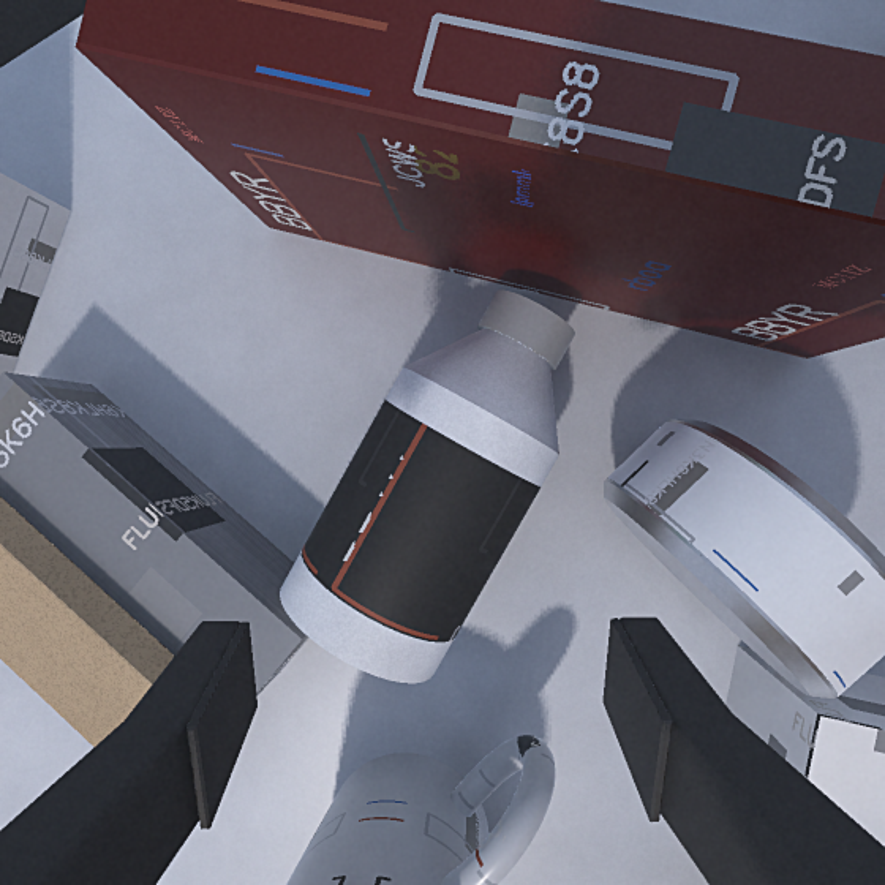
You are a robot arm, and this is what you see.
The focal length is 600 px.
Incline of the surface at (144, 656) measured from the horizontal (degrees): 55°
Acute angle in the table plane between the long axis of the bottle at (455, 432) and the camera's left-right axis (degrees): 61°
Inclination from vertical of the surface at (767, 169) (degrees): 90°
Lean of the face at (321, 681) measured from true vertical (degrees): 90°
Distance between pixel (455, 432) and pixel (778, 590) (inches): 3.5 inches
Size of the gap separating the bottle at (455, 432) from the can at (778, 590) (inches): 0.7 inches
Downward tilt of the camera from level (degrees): 85°
